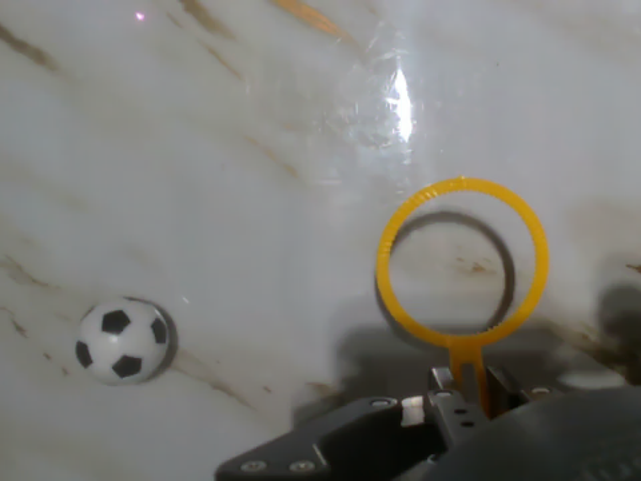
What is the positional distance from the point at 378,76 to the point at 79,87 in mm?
128

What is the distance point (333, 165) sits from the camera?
0.852 feet

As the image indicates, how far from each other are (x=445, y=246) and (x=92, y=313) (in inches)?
5.70

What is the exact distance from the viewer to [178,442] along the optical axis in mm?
271

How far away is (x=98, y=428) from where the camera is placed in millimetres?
273

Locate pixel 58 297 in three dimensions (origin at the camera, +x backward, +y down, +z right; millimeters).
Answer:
(-272, 25, -113)

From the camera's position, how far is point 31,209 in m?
0.271

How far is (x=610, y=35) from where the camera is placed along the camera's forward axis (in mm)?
248

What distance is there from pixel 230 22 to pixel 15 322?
15.9cm

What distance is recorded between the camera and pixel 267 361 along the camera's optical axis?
26.6 centimetres

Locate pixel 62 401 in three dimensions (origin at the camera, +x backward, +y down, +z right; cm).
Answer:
(-27.4, 7.0, -11.2)

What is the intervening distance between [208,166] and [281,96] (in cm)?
4.3

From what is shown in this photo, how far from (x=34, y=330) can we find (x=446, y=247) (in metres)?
0.183

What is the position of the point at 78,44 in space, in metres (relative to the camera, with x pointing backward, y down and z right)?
(-0.267, -0.083, -0.102)

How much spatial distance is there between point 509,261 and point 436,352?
51 mm

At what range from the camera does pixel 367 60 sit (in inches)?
10.12

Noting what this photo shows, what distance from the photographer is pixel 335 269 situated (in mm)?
261

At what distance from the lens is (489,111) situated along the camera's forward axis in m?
0.253
